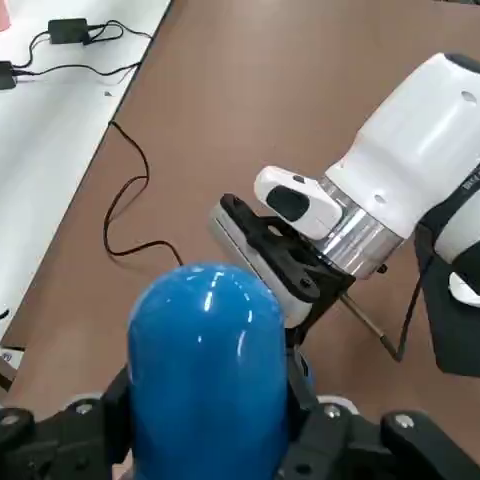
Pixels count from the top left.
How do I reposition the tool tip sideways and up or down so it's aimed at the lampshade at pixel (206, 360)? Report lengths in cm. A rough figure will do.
left 0; up 2
